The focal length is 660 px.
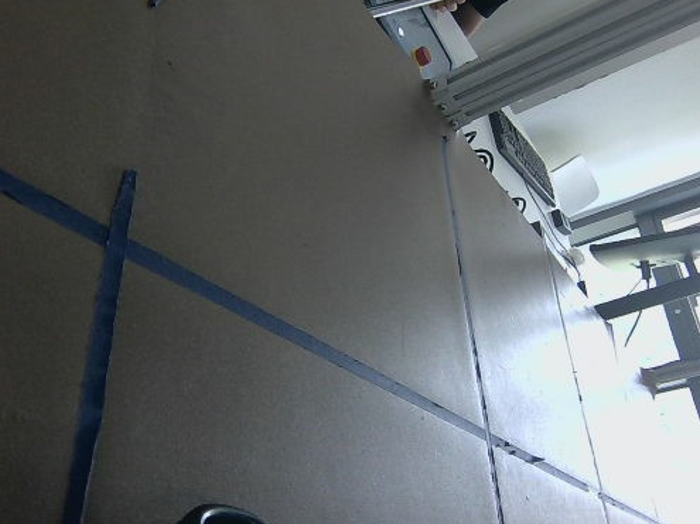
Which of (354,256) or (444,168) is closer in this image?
(354,256)

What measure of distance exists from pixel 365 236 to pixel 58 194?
10.29 inches

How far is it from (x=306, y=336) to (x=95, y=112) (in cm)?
16.5

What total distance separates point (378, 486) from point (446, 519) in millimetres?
90

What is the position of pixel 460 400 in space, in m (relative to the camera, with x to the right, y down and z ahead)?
(0.092, 0.116, 0.547)

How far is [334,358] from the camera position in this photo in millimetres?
401

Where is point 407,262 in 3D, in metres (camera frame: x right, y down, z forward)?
(0.048, 0.000, 0.544)

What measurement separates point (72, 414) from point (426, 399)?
302 millimetres

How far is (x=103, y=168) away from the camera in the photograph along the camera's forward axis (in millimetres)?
288

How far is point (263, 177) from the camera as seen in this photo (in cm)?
39.7

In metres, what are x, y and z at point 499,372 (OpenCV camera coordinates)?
(0.151, 0.111, 0.657)

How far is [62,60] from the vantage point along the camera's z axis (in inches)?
11.35

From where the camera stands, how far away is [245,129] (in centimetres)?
39.6

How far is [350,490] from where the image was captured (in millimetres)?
369

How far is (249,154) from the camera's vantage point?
15.39 inches

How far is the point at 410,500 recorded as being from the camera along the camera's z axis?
42.5 centimetres

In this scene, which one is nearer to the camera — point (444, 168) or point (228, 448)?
point (228, 448)

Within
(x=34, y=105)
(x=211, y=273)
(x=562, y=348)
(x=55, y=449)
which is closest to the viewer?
(x=55, y=449)

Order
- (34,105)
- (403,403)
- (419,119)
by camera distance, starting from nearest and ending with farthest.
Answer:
(34,105) → (403,403) → (419,119)

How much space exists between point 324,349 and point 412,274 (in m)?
0.171

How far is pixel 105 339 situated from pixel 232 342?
0.075 meters

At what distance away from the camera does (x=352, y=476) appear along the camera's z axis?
37.6 centimetres

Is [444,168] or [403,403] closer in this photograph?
[403,403]
